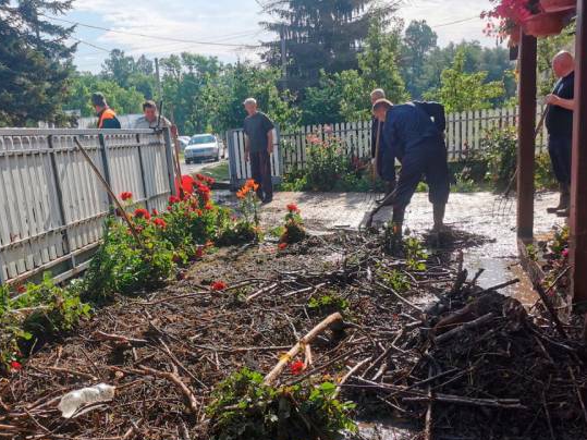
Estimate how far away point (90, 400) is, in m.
3.516
